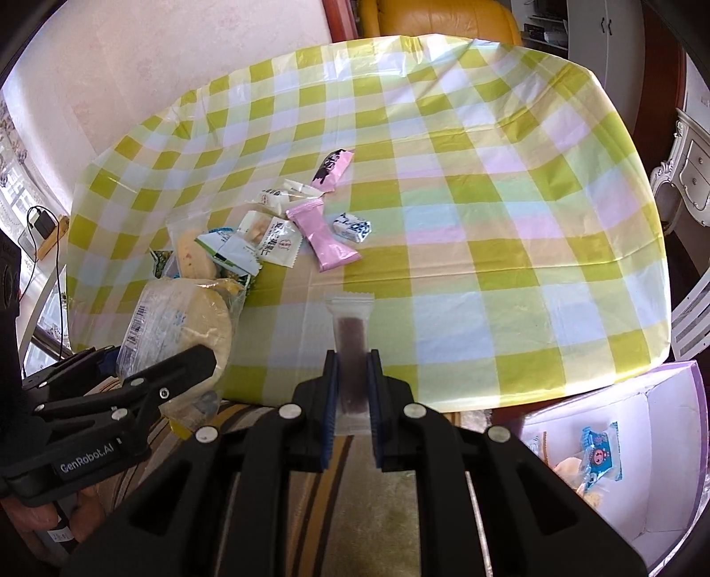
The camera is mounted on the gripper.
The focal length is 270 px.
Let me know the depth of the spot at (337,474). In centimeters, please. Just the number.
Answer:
12.0
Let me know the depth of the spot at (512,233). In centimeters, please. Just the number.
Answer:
22.9
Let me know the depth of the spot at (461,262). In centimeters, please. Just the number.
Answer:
22.2
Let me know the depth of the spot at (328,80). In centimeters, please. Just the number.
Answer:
44.3
